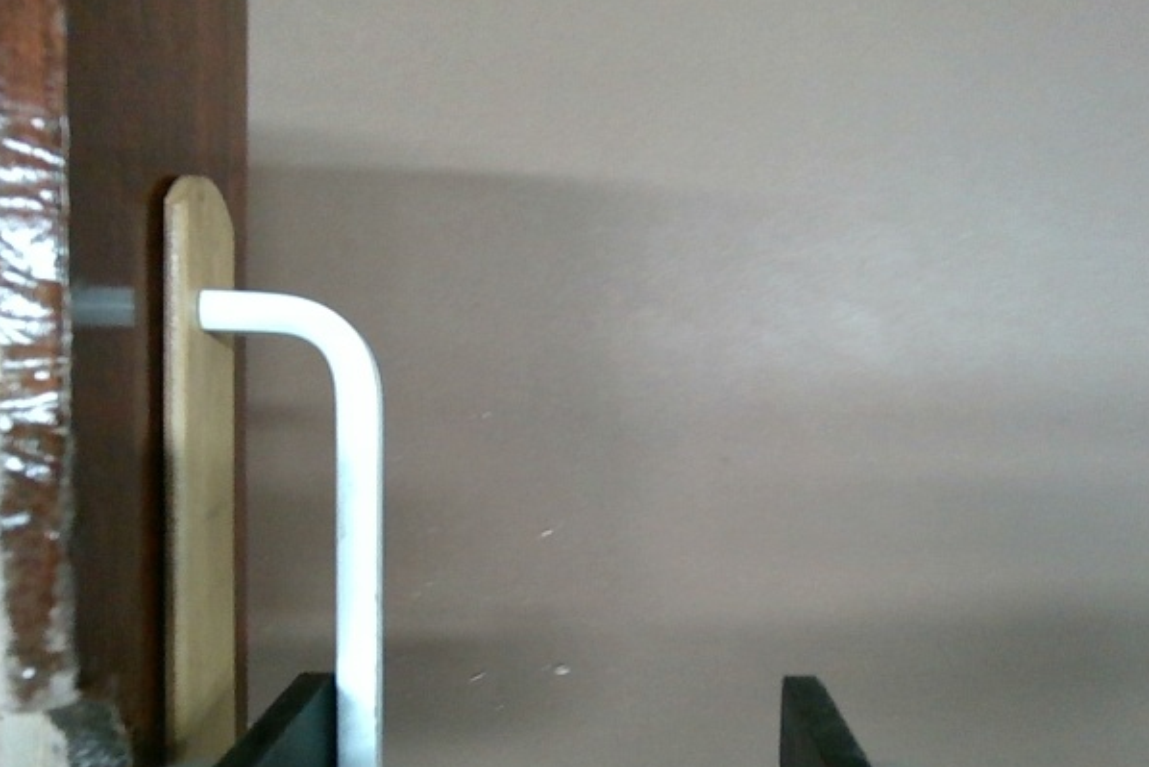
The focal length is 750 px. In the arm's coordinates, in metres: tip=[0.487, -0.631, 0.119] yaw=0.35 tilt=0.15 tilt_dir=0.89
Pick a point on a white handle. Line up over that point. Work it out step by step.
White handle: pixel (225, 310)
Where the gripper would land: (542, 588)
Gap right in the picture ~ -0.062 m
Gap up in the picture ~ 0.087 m
Picture right, in the arm's axes = (cos(yaw), sin(yaw)) = (cos(0.35), sin(0.35)) = (0.939, 0.343)
Picture up, in the arm's axes = (-sin(yaw), cos(yaw)) = (-0.343, 0.939)
Move = gap right * picture right + gap up * picture up = -0.062 * (0.939, 0.343) + 0.087 * (-0.343, 0.939) = (-0.088, 0.060) m
New position = tip + move = (0.487, -0.631) + (-0.088, 0.060) = (0.399, -0.571) m
Length of the move = sqrt((-0.088)**2 + 0.060**2) = 0.107 m
Lined up to begin with (within 0.02 m)? 0.107 >= 0.02, so no
